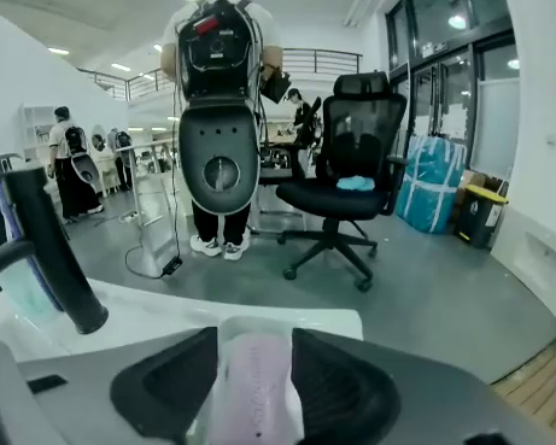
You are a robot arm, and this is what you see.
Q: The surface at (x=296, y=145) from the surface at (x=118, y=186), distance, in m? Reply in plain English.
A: Straight-line distance, the surface at (x=296, y=145) to the surface at (x=118, y=186): 3.799 m.
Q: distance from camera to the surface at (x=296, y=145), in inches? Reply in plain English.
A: Along the camera's viewing axis, the surface at (x=296, y=145) is 39.3 in out.
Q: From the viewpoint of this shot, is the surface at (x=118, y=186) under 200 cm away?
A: no
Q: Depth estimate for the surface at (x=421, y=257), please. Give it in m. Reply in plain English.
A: The depth of the surface at (x=421, y=257) is 1.172 m.
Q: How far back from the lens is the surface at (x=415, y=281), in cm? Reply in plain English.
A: In camera coordinates, the surface at (x=415, y=281) has a depth of 93.3 cm.
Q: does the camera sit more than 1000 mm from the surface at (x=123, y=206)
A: yes
